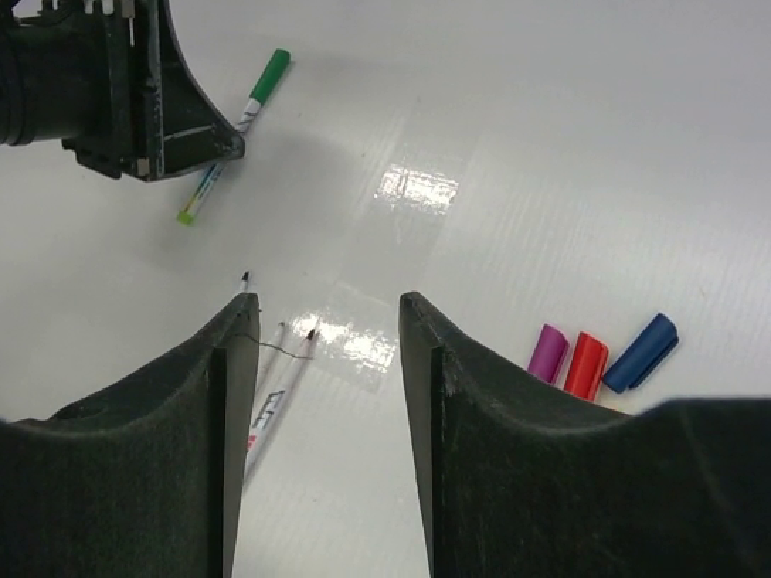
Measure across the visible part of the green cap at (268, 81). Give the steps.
True size ≈ 4.2 cm
Opposite edges: (257, 101), (285, 51)
Size in pixels = sqrt((285 - 257)^2 + (101 - 51)^2) = 57 px
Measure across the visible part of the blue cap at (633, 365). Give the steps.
True size ≈ 4.2 cm
Opposite edges: (612, 390), (672, 323)
Size in pixels = sqrt((672 - 612)^2 + (390 - 323)^2) = 90 px
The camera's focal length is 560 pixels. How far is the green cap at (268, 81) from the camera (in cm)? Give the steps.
Distance = focal length * true size / size in pixels = 560 * 4.2 / 57 = 41.3 cm
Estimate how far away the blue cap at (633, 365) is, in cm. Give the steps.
Distance = focal length * true size / size in pixels = 560 * 4.2 / 90 = 26.1 cm
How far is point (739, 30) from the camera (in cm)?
29.5
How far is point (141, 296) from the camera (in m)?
0.380
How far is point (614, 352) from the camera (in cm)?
26.7
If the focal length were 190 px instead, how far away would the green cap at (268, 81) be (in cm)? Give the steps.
Distance = focal length * true size / size in pixels = 190 * 4.2 / 57 = 14.0 cm
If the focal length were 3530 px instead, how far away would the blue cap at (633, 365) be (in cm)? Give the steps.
Distance = focal length * true size / size in pixels = 3530 * 4.2 / 90 = 164.7 cm
